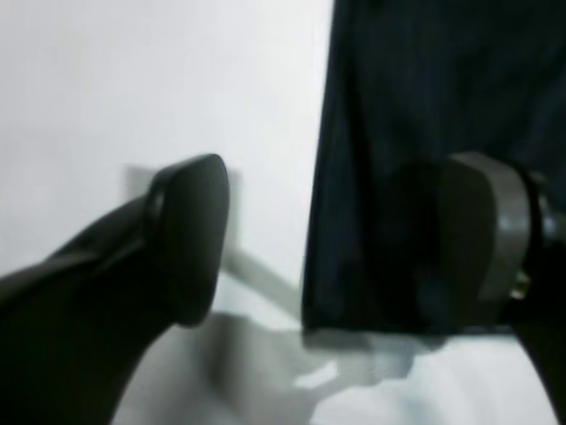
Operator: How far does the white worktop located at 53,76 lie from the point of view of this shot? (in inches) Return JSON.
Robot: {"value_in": 6.5}
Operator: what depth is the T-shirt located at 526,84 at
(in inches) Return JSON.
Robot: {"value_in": 5.7}
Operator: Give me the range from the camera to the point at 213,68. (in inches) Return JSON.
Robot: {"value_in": 6.2}
